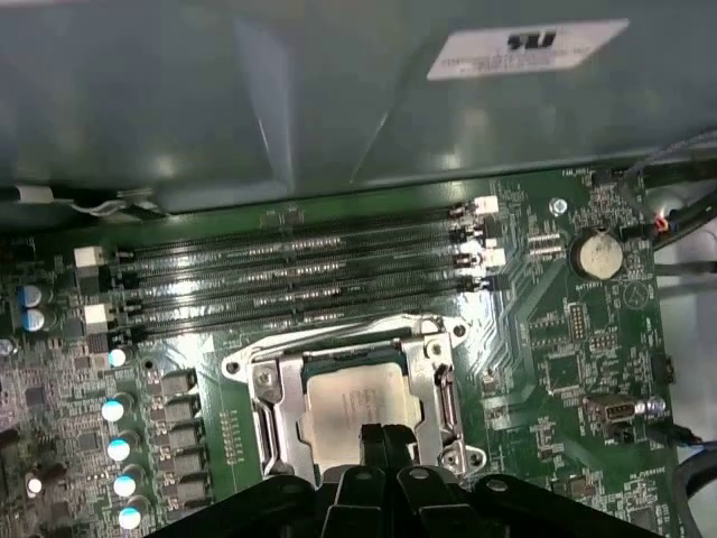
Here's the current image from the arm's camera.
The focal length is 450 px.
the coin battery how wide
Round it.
It's about 1 in across.
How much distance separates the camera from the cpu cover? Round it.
Estimated at 7 in.
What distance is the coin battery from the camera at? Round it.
Roughly 7 in from the viewpoint.
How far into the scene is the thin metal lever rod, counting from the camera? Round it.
Looks like 7 in.
